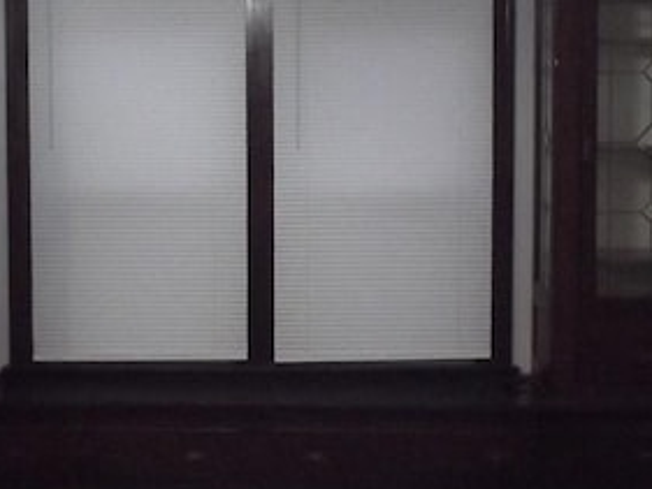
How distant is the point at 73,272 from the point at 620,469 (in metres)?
2.15

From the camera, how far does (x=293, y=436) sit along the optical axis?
12.7ft

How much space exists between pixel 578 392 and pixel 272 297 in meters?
1.19

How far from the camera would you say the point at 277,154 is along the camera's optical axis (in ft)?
13.7

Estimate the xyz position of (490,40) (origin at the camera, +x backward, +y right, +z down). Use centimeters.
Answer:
(-417, 63, -79)

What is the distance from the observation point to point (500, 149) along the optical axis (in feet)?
13.7

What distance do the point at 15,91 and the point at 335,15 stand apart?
127 cm

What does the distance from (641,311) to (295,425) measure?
128 cm

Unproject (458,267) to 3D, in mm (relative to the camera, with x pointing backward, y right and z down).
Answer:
(-4265, 512, 87)

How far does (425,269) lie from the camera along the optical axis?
14.0 feet

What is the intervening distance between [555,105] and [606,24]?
34 centimetres

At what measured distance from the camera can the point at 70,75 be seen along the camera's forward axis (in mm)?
4109

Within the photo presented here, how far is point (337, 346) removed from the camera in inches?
168

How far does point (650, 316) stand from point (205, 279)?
1.65 metres

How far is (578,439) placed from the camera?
3.89 meters

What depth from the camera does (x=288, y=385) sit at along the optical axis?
13.5 feet

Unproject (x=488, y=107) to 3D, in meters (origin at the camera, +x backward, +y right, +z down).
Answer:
(-4.20, 0.63, -0.53)

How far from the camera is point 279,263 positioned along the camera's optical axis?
4233 millimetres
